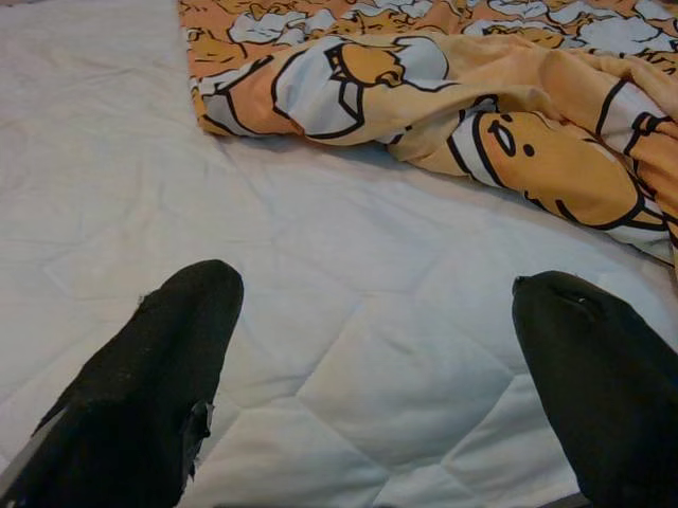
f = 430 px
[request] what is distance of pixel (334, 417) to the camera
Answer in m. Tell me briefly.
[reply] Around 0.280 metres.
[request] what is distance of pixel (255, 160) to the camera
Answer in m. Tell me briefly.
[reply] Around 0.441 metres.
[request] what is distance of pixel (220, 25) to the camera
Answer in m. Tell me briefly.
[reply] Around 0.782 metres.
[request] what is distance of pixel (316, 274) to the camera
Answer in m. Tell me briefly.
[reply] Around 0.330 metres.
[request] what is distance of pixel (574, 366) to the camera
Answer in m. Tell me briefly.
[reply] Around 0.076 metres.
[request] what is distance of pixel (76, 153) to the camera
Answer in m. Tell me briefly.
[reply] Around 0.466 metres.
[request] Where along the depth axis is pixel (576, 387), counting from the camera in m? Tell me briefly.
[reply] Roughly 0.075 metres.
[request] What distance separates pixel (255, 160) from pixel (574, 366) in m? Tell me briefly.
[reply] 0.405 metres
